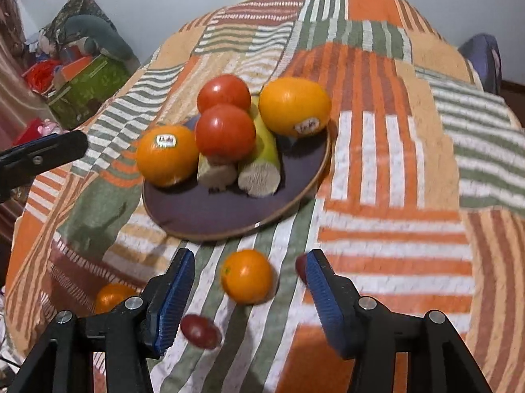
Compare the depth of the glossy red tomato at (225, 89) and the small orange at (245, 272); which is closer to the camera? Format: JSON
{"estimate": "small orange"}

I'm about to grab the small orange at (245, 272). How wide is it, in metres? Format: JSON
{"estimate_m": 0.032}

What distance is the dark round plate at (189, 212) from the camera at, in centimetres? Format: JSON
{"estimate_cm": 21.8}

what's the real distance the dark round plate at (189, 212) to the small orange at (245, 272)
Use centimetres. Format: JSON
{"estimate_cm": 9.8}

